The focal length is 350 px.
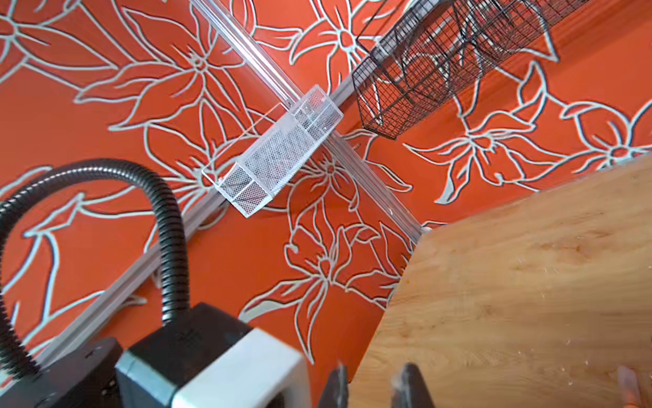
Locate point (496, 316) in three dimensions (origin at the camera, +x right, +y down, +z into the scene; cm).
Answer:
(25.9, 15.9, 51.1)

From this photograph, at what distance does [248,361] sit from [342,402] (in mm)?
37

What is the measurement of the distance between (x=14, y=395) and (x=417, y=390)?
7.34 inches

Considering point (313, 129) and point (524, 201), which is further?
point (313, 129)

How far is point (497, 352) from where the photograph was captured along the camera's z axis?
0.47 meters

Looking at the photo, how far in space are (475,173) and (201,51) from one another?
65.2 cm

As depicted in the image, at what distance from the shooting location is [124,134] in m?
0.69

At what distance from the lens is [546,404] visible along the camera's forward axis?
1.217 ft

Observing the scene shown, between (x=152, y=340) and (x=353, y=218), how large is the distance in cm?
77.2

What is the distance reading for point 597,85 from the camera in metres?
0.48

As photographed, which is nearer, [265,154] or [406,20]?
[406,20]

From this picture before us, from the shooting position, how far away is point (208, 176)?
0.74 meters

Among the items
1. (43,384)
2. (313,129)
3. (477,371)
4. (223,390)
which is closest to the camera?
(223,390)

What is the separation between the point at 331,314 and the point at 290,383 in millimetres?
702

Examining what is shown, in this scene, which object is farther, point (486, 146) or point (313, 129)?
point (313, 129)

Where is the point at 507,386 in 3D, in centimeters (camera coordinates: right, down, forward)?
(22.7, 21.3, 42.4)

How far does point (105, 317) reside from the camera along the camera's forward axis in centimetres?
59.4

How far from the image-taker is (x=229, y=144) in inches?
30.70

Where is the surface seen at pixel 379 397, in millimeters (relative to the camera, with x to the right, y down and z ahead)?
(13, 41, 81)

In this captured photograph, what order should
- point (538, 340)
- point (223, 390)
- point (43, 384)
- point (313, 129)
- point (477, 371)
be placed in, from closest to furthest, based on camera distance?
point (223, 390) < point (43, 384) < point (538, 340) < point (477, 371) < point (313, 129)

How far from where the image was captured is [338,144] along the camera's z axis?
2.918 feet

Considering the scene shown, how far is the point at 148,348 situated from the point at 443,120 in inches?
26.61

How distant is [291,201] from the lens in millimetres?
812
